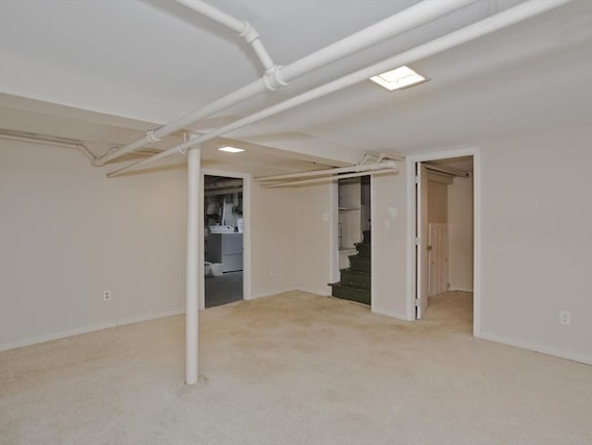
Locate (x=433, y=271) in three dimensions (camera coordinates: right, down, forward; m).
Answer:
(2.28, 0.81, 5.53)

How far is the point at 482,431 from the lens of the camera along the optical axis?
78.9 inches

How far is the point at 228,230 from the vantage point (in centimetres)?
909

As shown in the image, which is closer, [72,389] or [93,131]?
[72,389]

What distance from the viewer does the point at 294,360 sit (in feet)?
10.0

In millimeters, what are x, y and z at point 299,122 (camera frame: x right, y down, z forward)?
(29, -852, 2871)

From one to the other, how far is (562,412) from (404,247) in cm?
231

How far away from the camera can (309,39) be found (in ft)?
5.09

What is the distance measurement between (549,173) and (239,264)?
6.84m

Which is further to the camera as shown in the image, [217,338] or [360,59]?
[217,338]

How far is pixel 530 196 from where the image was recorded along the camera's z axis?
10.7ft

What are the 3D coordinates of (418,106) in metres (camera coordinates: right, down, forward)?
(0.91, -0.85, 2.46)

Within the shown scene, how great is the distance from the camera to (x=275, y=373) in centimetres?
280

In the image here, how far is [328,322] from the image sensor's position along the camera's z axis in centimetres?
416

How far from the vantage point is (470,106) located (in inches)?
96.6

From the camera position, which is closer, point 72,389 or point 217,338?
point 72,389

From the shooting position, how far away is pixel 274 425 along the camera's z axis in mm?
2105

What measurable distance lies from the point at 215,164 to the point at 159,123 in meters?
2.52

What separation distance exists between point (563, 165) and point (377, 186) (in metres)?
2.03

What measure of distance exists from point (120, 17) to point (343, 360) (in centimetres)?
290

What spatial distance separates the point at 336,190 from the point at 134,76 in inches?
157

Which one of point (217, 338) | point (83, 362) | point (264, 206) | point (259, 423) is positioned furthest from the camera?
point (264, 206)

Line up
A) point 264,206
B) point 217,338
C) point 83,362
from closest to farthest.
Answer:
point 83,362, point 217,338, point 264,206
